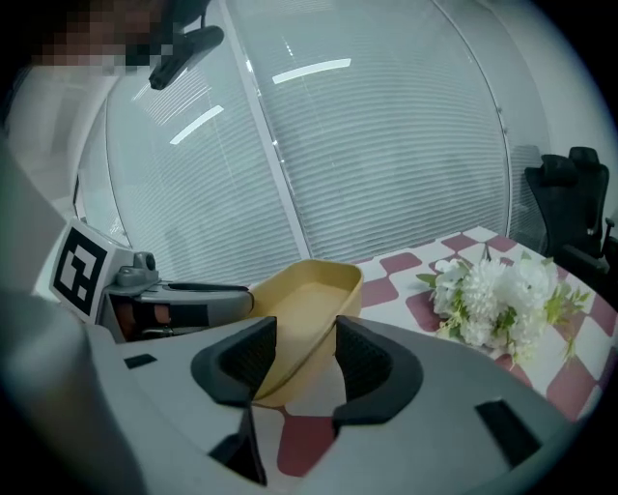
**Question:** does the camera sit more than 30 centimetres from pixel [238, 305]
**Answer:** nope

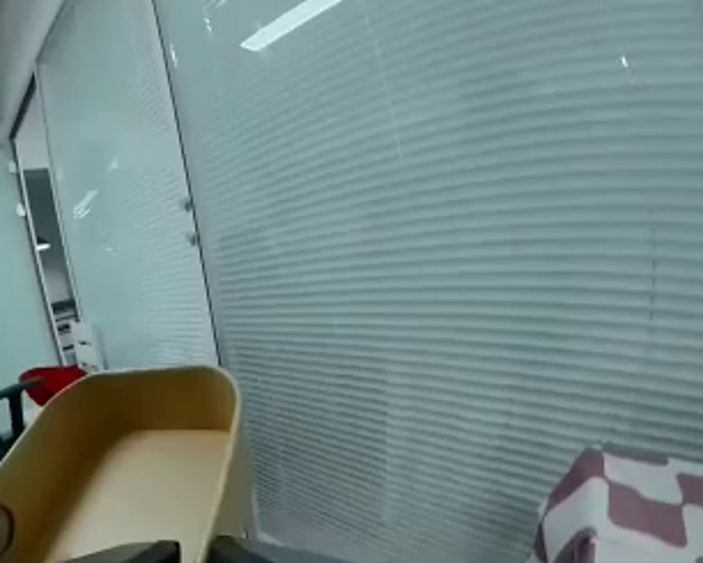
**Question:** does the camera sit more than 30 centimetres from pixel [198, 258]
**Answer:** yep

